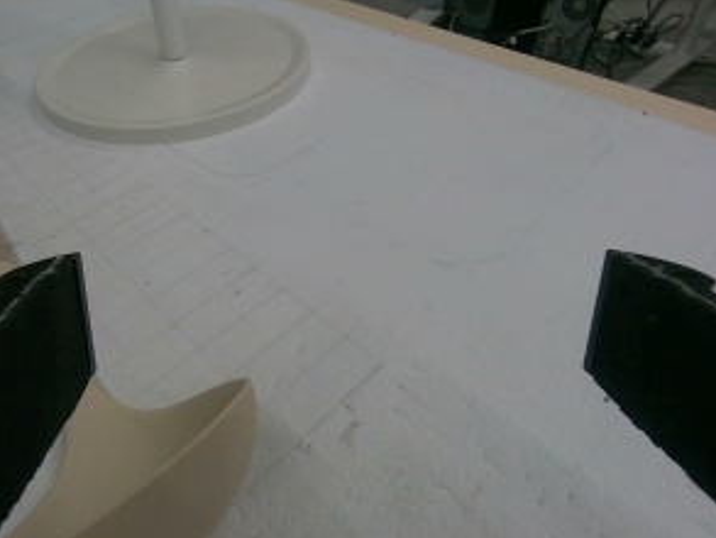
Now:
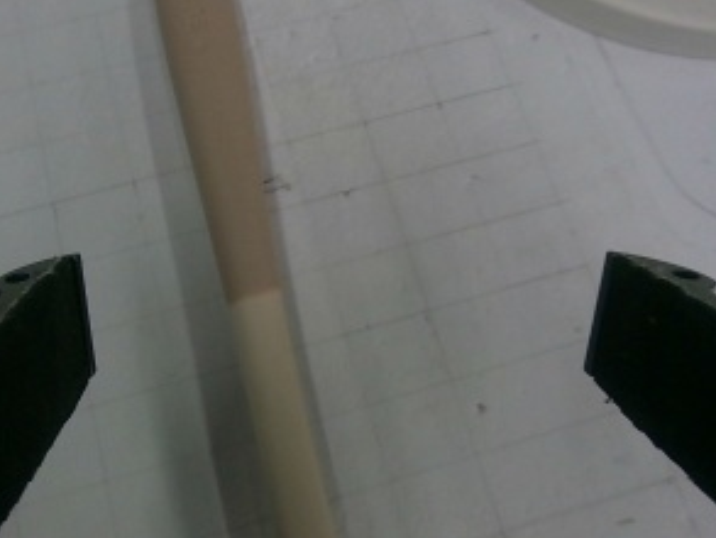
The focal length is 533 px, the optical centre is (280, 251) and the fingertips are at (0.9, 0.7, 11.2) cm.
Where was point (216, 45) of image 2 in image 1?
out of view
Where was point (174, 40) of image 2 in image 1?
out of view
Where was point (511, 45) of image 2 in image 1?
[125, 159]
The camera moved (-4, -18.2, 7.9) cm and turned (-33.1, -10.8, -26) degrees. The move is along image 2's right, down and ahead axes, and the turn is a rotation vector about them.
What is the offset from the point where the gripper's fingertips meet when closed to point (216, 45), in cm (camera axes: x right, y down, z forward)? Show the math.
Match in image 1: out of view, so can't triangulate
Estimated depth ≈ 15.0 cm
Right of the camera = (x - centre x) × depth / focal length = (216 - 280) × 15.0 / 533 = -1.8 cm
Down from the camera = (y - centre y) × depth / focal length = (45 - 251) × 15.0 / 533 = -5.8 cm
From the fingertips = (right, down, depth) - fingertips = (-1.8, -5.8, 15.0) - (0.9, 0.7, 11.2) = (-2.7, -6.5, 3.8) cm
Would closing now pinch that exact spot? no
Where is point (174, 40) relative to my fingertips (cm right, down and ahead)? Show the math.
Match in image 1: out of view, so can't triangulate
Estimated depth ≈ 15.4 cm
Right of the camera = (x - centre x) × depth / focal length = (174 - 280) × 15.4 / 533 = -3.1 cm
Down from the camera = (y - centre y) × depth / focal length = (40 - 251) × 15.4 / 533 = -6.1 cm
From the fingertips = (right, down, depth) - fingertips = (-3.1, -6.1, 15.4) - (0.9, 0.7, 11.2) = (-4.0, -6.8, 4.2) cm
Would closing now pinch that exact spot? no
